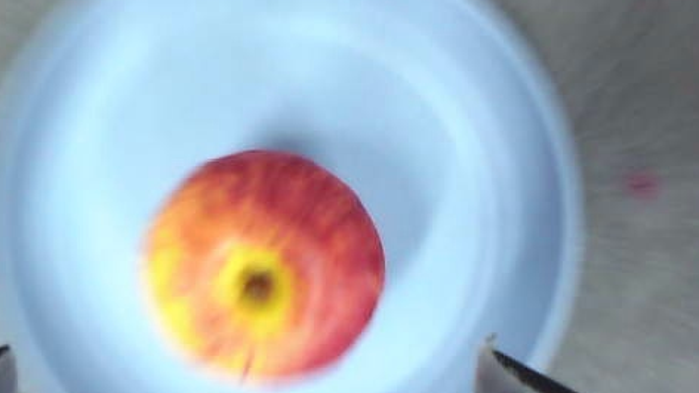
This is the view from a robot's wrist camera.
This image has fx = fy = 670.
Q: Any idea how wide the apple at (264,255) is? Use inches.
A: I'd estimate 2.6 in.
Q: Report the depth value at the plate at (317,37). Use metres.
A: 0.246 m or so.
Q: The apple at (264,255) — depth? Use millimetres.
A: Close to 182 mm.
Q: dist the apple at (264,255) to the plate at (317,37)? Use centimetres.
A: It's about 10.3 cm.
